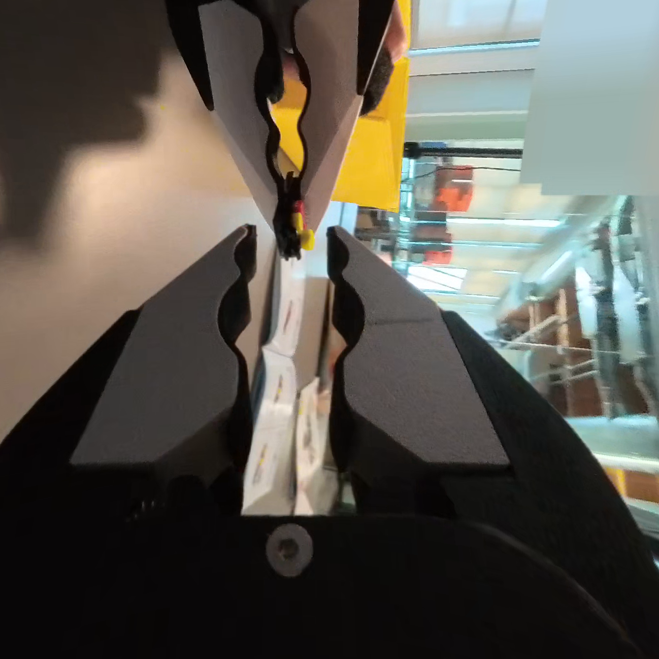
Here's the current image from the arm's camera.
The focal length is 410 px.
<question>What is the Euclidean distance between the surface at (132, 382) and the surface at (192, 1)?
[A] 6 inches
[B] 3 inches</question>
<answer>A</answer>
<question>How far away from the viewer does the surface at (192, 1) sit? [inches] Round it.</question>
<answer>6 inches</answer>
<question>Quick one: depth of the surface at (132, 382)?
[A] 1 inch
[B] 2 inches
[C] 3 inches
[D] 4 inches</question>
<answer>C</answer>
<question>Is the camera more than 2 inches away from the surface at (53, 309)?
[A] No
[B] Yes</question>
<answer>B</answer>
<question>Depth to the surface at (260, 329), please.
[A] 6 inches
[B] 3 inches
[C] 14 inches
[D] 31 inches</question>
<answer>C</answer>
